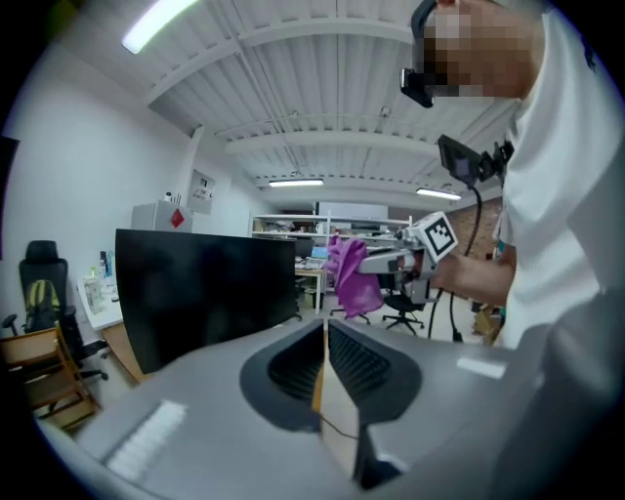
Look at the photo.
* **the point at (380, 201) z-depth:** 331.9cm
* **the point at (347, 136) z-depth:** 171.5cm
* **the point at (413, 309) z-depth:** 155.9cm
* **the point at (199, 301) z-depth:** 31.3cm
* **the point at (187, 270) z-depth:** 29.5cm
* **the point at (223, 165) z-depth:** 202.2cm
